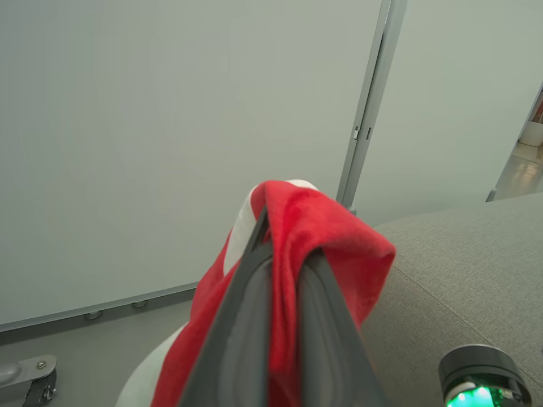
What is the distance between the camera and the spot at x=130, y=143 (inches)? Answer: Approx. 20.3 in
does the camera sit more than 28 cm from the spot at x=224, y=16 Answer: Yes
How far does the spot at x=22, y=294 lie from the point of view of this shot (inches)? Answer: Approx. 21.5 in
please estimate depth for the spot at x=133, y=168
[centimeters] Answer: Approx. 53.8 cm
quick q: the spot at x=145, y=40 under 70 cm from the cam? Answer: Yes
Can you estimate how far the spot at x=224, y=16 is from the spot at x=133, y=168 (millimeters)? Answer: Approx. 329 mm
